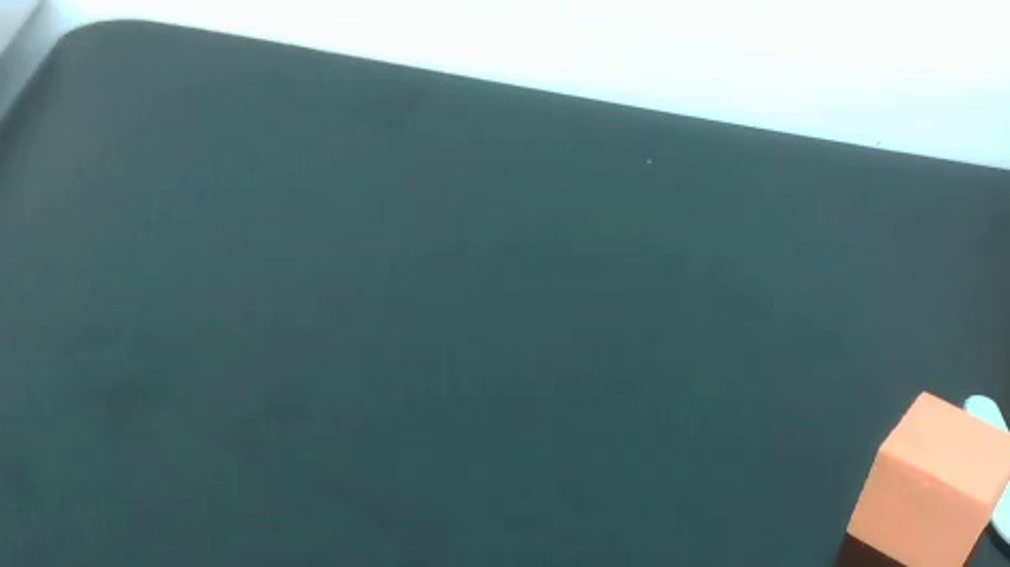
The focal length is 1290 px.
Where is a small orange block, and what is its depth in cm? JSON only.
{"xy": [944, 467], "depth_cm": 39.7}
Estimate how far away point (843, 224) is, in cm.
58.0
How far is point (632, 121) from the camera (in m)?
0.616
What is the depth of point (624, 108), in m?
0.627
